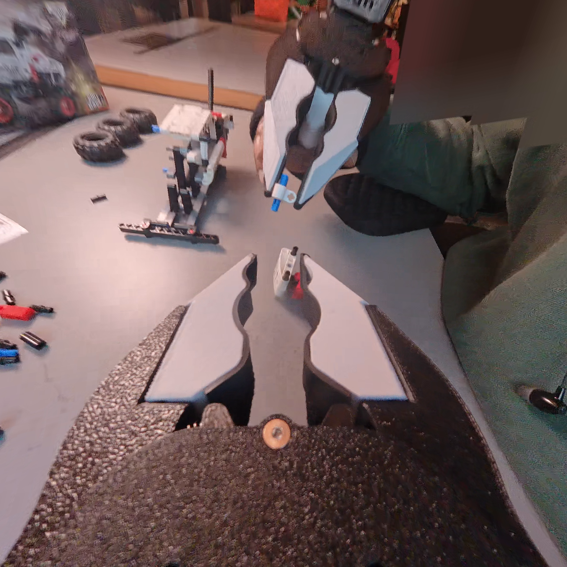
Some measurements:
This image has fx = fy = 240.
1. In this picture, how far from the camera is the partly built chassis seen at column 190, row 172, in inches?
10.8 inches
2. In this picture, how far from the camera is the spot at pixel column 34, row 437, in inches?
5.6 inches
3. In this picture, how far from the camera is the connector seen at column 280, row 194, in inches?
5.8 inches
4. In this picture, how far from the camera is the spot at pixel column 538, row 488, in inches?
6.0 inches
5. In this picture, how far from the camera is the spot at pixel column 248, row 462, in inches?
1.9 inches
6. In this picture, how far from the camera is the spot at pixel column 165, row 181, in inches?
12.9 inches
